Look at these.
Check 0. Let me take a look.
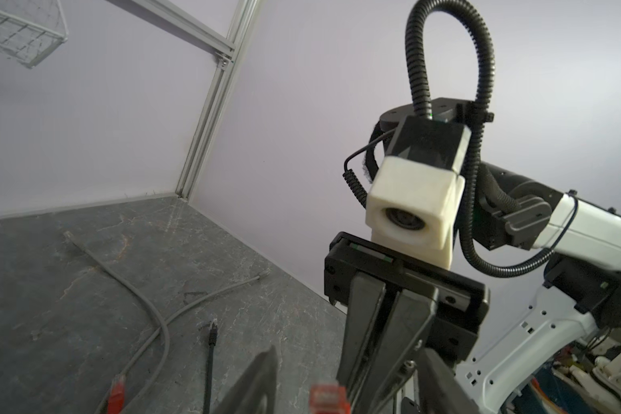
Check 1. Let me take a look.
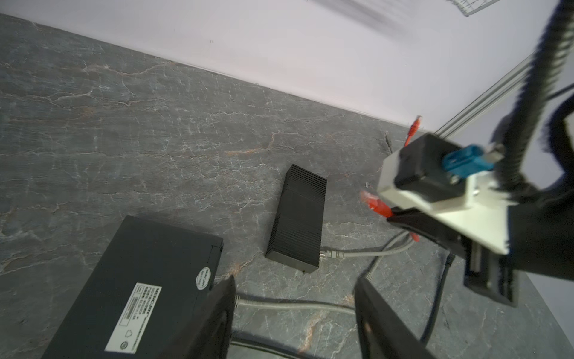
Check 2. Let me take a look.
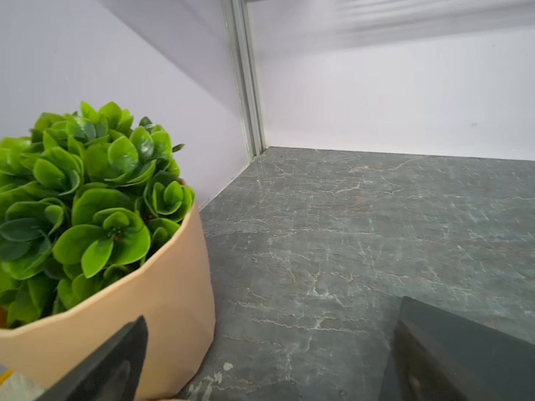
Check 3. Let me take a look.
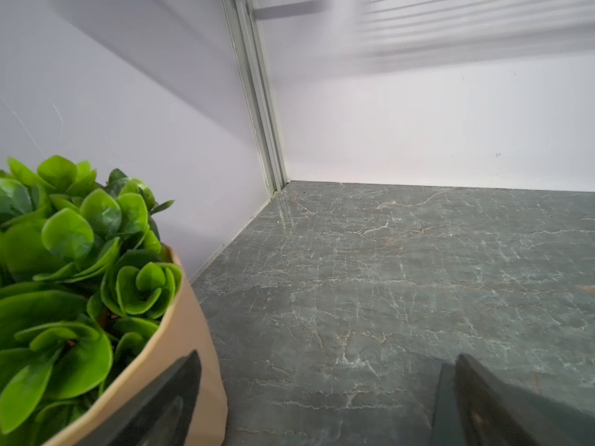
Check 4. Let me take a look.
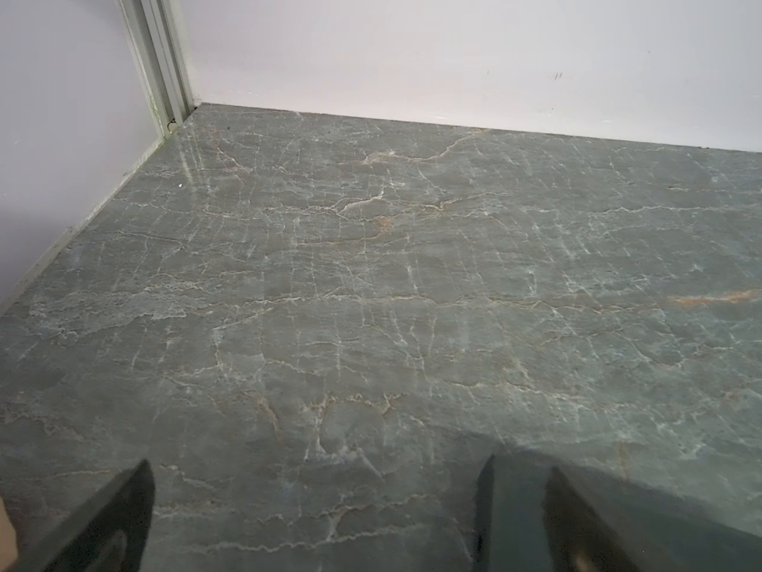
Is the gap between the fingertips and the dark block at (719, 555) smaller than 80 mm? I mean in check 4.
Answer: Nope
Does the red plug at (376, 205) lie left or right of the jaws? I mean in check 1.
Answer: Looks like right.
